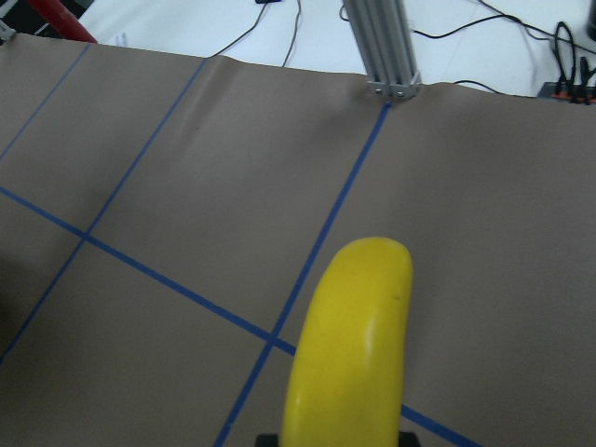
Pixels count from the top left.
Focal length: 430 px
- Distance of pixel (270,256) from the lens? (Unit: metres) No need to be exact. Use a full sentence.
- Pixel (270,256) appears at a camera distance of 0.56 metres.
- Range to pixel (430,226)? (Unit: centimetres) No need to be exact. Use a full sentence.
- The z-distance from the camera to pixel (430,226) is 49 centimetres.
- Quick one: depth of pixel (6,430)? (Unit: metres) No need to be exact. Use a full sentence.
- Seen from the camera, pixel (6,430) lies at a depth of 0.59 metres.
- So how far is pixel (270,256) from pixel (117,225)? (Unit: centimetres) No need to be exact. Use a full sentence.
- The distance of pixel (270,256) from pixel (117,225) is about 29 centimetres.
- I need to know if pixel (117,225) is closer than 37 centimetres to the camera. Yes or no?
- no
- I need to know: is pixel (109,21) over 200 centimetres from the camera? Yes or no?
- no
